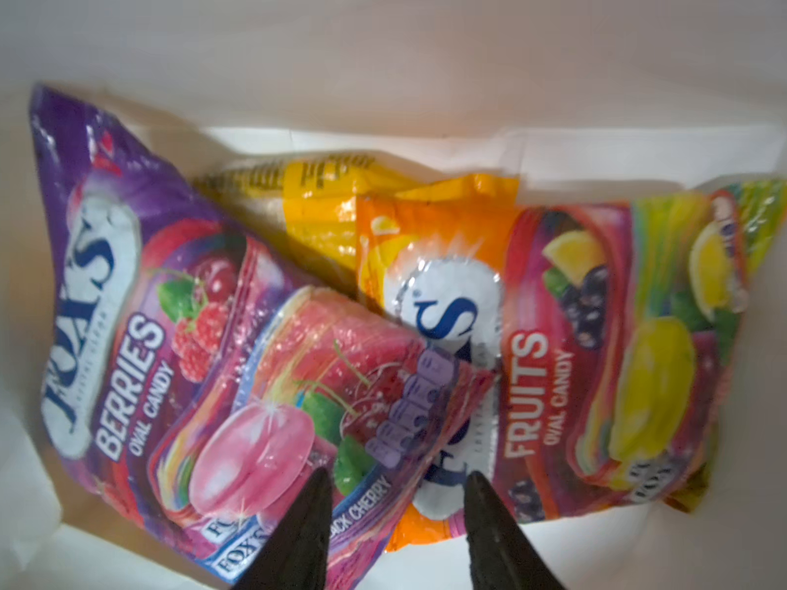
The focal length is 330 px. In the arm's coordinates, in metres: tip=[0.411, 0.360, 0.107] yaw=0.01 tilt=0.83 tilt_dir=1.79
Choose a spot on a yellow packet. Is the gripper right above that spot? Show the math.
Yellow packet: at (324, 204)
Going straight down, the gripper lands at: (405, 478)
Error right in the image ≈ -0.022 m
Error up in the image ≈ 0.082 m
Image right, in the arm's axes = (cos(yaw), sin(yaw)) = (cos(0.01), sin(0.01)) = (1.000, 0.010)
Image up, in the arm's axes = (-sin(yaw), cos(yaw)) = (-0.010, 1.000)
Move = error right * image right + error up * image up = -0.022 * (1.000, 0.010) + 0.082 * (-0.010, 1.000) = (-0.023, 0.082) m
Goal = tip + move = (0.411, 0.360) + (-0.023, 0.082) = (0.388, 0.442) m
Distance to move = sqrt((-0.023)^2 + 0.082^2) = 0.085 m
Lined up (within 0.02 m)? 0.085 >= 0.02, so no
